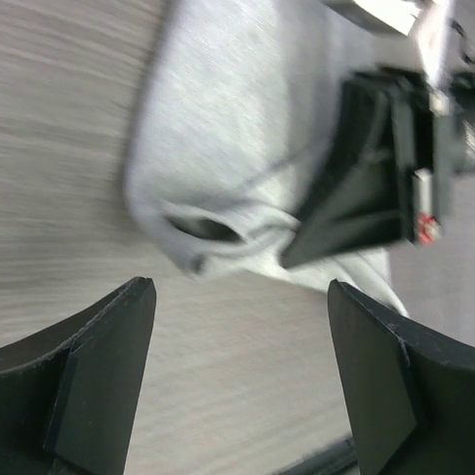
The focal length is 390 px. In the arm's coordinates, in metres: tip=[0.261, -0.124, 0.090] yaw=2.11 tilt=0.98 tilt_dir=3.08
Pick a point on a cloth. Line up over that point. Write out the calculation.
Cloth: pixel (236, 124)
Spot straight below the gripper: (147, 260)
Offset right in the picture ≈ 0.059 m
Offset up in the picture ≈ 0.077 m
Picture right, in the arm's axes = (cos(yaw), sin(yaw)) = (cos(2.11), sin(2.11)) = (-0.513, 0.858)
Picture up, in the arm's axes = (-sin(yaw), cos(yaw)) = (-0.858, -0.513)
Move = offset right × picture right + offset up × picture up = 0.059 × (-0.513, 0.858) + 0.077 × (-0.858, -0.513) = (-0.096, 0.011) m
Goal = tip + move = (0.261, -0.124) + (-0.096, 0.011) = (0.165, -0.113) m
Length of the move = √((-0.096)² + 0.011²) = 0.097 m
Lined up before the move (within 0.02 m)? 0.097 ≥ 0.02, so no
